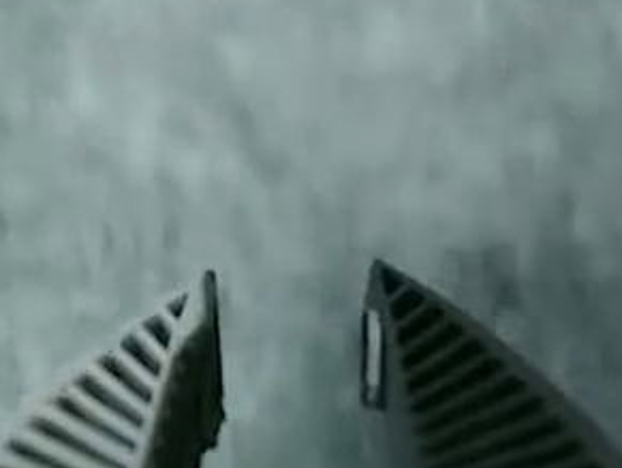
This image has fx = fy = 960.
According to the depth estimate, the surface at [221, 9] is 17 centimetres from the camera.
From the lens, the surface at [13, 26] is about 18 centimetres away.
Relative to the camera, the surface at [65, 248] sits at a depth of 16 centimetres.
